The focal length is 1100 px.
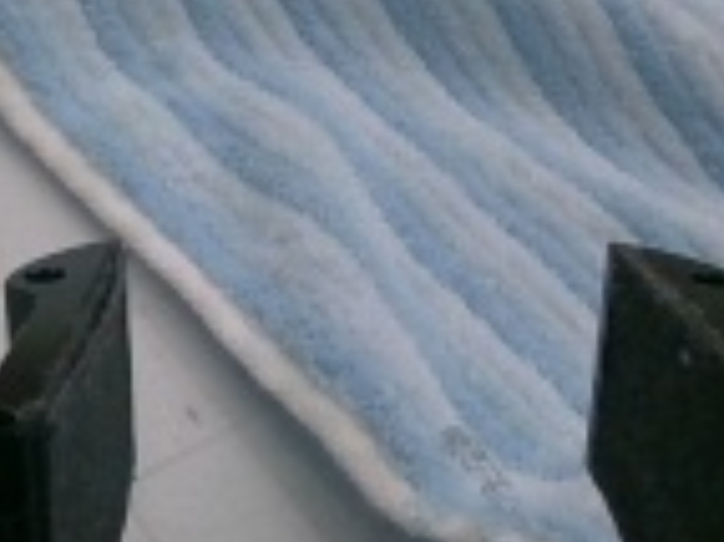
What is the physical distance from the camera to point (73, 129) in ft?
0.607

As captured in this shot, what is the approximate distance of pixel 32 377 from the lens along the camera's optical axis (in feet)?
0.244

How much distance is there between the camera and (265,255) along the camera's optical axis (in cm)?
17.9

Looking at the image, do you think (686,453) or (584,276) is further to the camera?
(584,276)

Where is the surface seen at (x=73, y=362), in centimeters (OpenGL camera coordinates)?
(-2.1, -0.7, -7.8)

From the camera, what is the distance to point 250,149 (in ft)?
0.642

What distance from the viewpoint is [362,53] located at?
0.734 ft

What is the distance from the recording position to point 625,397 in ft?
0.329

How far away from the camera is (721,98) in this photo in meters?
0.237

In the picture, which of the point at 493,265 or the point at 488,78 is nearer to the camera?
the point at 493,265

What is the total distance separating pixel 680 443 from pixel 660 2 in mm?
179

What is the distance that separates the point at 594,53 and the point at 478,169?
46 millimetres

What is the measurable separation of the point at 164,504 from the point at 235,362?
2.7 cm

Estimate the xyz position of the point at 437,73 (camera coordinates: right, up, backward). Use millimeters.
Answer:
(15, 40, -226)

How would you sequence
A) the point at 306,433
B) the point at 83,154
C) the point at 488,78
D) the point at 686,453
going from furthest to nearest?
the point at 488,78 → the point at 83,154 → the point at 306,433 → the point at 686,453

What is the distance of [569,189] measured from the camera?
21.1cm

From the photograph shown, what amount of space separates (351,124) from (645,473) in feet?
0.402

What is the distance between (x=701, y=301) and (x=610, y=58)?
151mm

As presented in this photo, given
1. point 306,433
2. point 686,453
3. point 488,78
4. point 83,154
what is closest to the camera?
point 686,453

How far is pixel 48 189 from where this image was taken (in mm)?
175

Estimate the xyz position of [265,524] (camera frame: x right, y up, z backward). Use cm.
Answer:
(-1.3, -3.4, -14.6)
